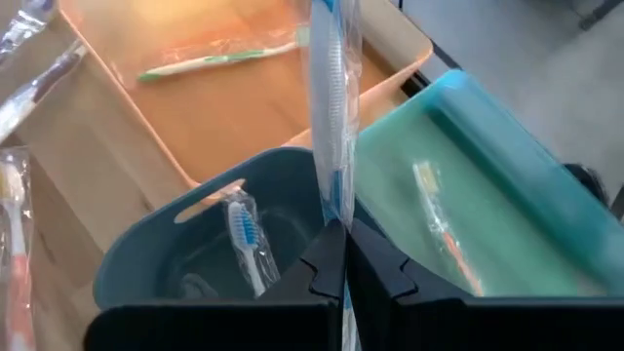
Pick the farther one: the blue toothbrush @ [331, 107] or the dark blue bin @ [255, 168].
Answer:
dark blue bin
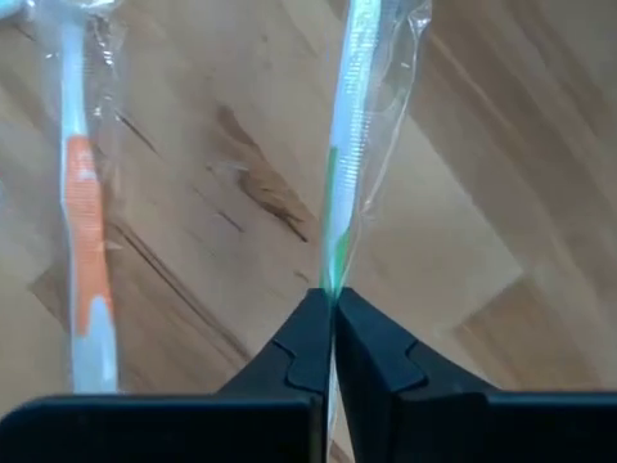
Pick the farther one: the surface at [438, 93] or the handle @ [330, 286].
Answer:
surface at [438, 93]
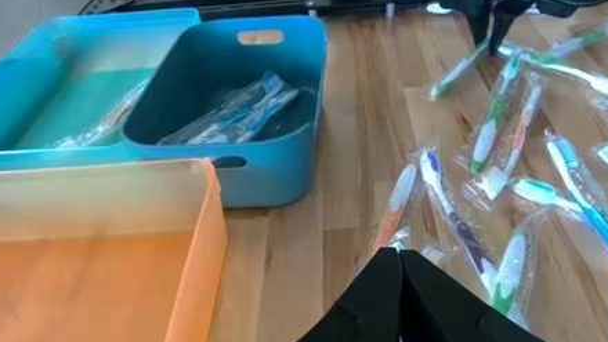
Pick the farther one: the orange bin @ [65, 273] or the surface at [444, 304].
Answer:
orange bin @ [65, 273]
